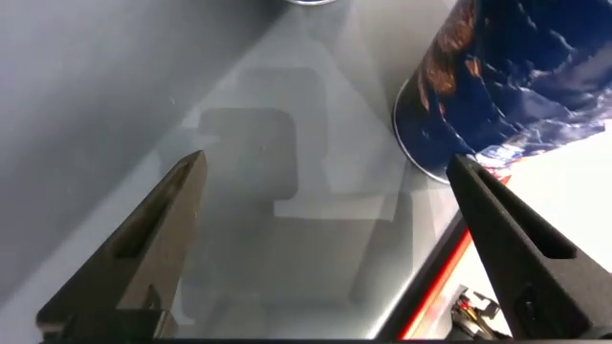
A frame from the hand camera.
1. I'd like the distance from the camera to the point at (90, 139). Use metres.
0.162 m.
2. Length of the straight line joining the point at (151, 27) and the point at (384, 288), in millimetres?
192 mm.
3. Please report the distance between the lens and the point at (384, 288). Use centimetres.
14.2 cm.
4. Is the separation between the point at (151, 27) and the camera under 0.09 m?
No.
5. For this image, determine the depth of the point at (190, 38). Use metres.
0.178 m.
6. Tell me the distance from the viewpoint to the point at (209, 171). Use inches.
6.2 in.
